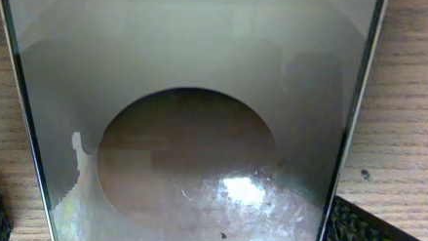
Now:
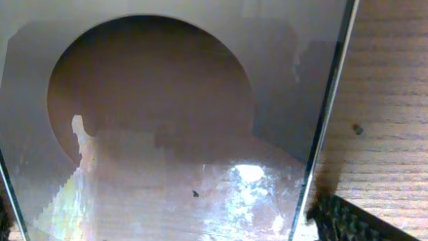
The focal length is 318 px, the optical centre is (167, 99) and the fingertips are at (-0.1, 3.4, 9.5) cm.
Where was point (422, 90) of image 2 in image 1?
[421, 141]
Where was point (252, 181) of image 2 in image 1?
[275, 224]
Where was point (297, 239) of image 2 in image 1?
out of view
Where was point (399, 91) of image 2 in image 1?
[400, 142]
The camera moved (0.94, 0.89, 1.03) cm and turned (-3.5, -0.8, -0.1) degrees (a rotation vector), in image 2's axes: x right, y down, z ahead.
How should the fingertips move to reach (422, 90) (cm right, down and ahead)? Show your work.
Same point in image 1: (421, 141)
Lens distortion: small
Corrected for the turn = (421, 141) rotated by (3.5, 0.8, 0.1) degrees = (427, 122)
Shift in y = 122 - 90 = 32 px
Pixels from centre = 122 - 99 = 23 px
Depth = (focal length × move down - pixels from centre × move ahead) / shift = (318 × 0.89 - 23 × 1.03) / 32 = (283.02 - 23.69) / 32 = 259.33 / 32 = 8.1 cm
Right of the camera = (x - centre x) × depth / focal length = (422 - 167) × 8.1 / 318 = 6.5 cm
Down from the camera = (y - centre y) × depth / focal length = (90 - 99) × 8.1 / 318 = -0.2 cm
Offset = (right, down, depth) - fingertips = (6.5, -0.2, 8.1) - (-0.1, 3.4, 9.5) = (6.6, -3.6, -1.4) cm
If I closed now, would that point be between the fingertips? no
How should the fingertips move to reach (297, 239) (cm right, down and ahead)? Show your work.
Same point in image 1: out of view, so can't triangulate
Depth ≈ 10.1 cm
Right of the camera = (x - centre x) × depth / focal length = (297 - 167) × 10.1 / 318 = 4.1 cm
Down from the camera = (y - centre y) × depth / focal length = (239 - 99) × 10.1 / 318 = 4.4 cm
Offset = (right, down, depth) - fingertips = (4.1, 4.4, 10.1) - (-0.1, 3.4, 9.5) = (4.2, 1.0, 0.6) cm
If I closed now, would that point be between the fingertips? maybe
